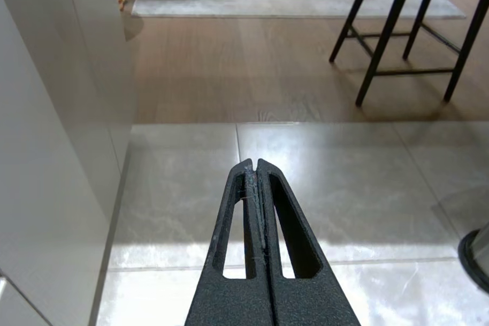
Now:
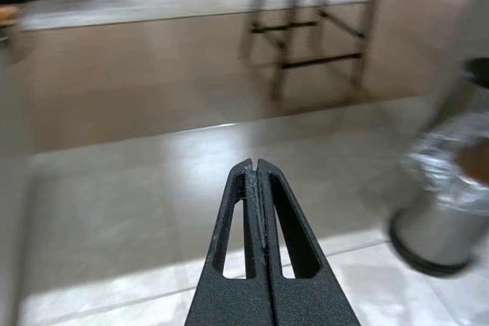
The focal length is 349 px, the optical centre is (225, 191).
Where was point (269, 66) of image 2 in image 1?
[357, 72]
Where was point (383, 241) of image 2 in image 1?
[455, 258]
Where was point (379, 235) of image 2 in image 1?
[452, 251]
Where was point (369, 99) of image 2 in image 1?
[458, 118]
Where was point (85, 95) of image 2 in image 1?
[178, 78]
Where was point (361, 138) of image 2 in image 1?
[444, 155]
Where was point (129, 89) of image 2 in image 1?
[218, 78]
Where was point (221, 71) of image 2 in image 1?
[307, 72]
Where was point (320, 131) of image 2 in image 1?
[401, 142]
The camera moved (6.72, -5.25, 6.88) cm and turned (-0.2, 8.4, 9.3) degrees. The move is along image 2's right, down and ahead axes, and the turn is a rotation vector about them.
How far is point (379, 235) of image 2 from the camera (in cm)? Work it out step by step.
Match in image 1: (452, 251)
Lens distortion: small
With the camera's turn undone = (452, 251) rotated by (0.2, -8.4, -9.3) degrees = (391, 215)
Disparity in y = 215 - 235 = -20 px
Pixels from centre = 215 - 191 = 24 px
Depth = (focal length * move down - pixels from centre * move ahead) / disparity = (349 * (-5.25) - 24 * 6.88) / (-20) = (-1832.25 - 165.12) / (-20) = -1997.37 / (-20) = 99.9 cm
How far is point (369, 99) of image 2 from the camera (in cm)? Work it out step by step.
Match in image 1: (458, 118)
Lens distortion: small
With the camera's turn undone = (458, 118) rotated by (0.2, -8.4, -9.3) degrees = (377, 92)
Disparity in x = 377 - 369 = 8 px, too small to triangulate
Estimated depth ~ 151.1 cm
